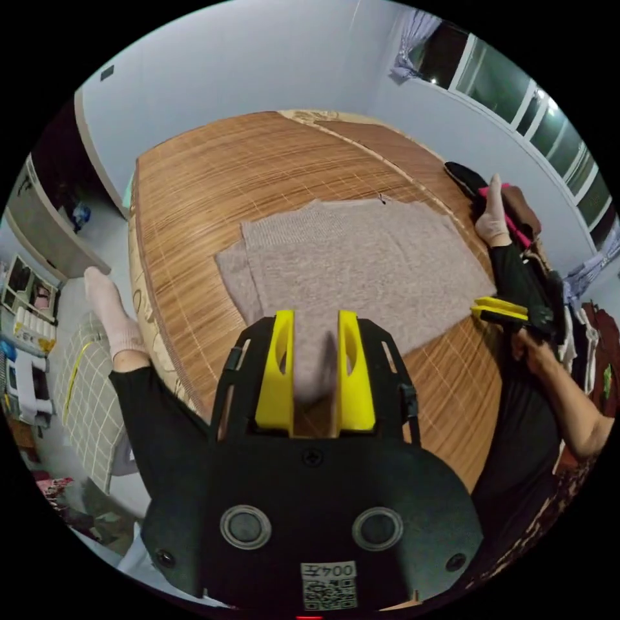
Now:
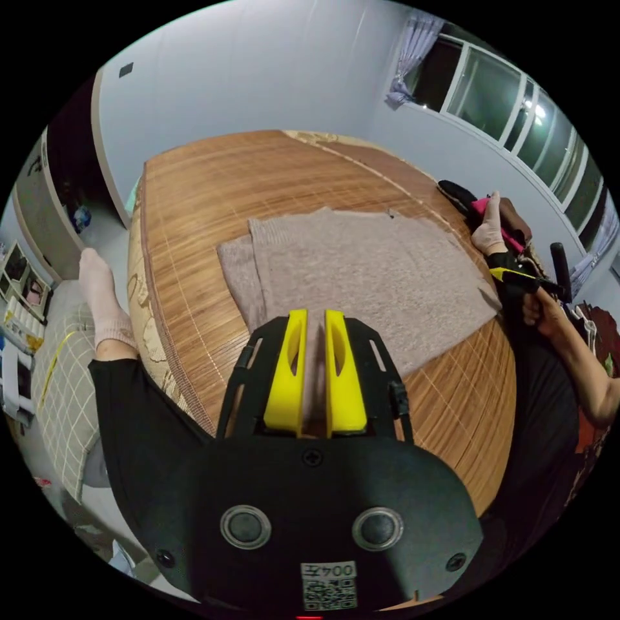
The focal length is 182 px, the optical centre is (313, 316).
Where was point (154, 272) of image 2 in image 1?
[154, 290]
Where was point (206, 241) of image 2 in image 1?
[202, 252]
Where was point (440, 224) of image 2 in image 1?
[441, 211]
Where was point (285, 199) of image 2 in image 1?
[276, 198]
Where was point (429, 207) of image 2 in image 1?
[432, 194]
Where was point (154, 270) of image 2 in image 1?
[154, 287]
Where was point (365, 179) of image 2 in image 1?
[363, 165]
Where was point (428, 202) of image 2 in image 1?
[432, 188]
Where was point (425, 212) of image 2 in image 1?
[426, 200]
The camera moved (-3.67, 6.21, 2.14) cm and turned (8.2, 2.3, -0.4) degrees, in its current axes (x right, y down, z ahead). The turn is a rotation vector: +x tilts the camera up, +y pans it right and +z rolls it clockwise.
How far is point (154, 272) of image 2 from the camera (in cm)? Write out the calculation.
In image 1: (154, 290)
Lens distortion: too large to triangulate
Depth by eye ≈ 25.1 cm
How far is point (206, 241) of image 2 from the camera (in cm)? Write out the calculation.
In image 1: (202, 252)
Lens distortion: too large to triangulate
Depth by eye ≈ 30.4 cm
